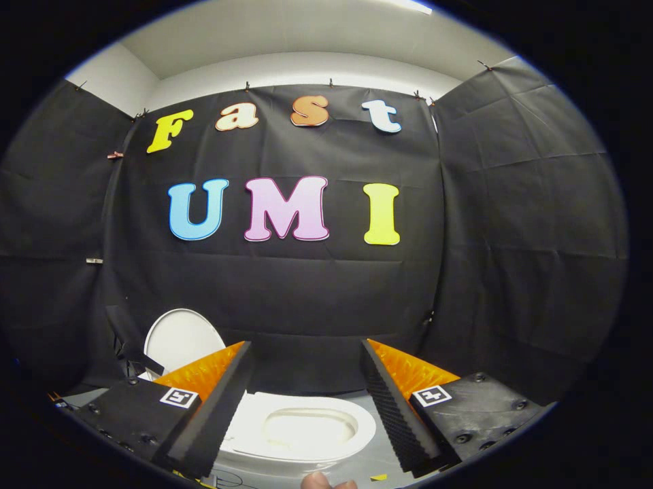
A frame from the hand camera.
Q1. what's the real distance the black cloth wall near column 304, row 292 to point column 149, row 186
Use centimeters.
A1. About 108.7 cm.

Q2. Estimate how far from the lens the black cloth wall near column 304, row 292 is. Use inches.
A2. Looks like 37.1 in.

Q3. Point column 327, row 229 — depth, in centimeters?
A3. Point column 327, row 229 sits about 94.8 cm away.

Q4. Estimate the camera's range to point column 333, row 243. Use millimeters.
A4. The camera is 949 mm from point column 333, row 243.

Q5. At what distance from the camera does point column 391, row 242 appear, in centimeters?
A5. Around 96.2 cm.

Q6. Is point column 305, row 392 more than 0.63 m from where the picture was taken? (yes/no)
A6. Yes

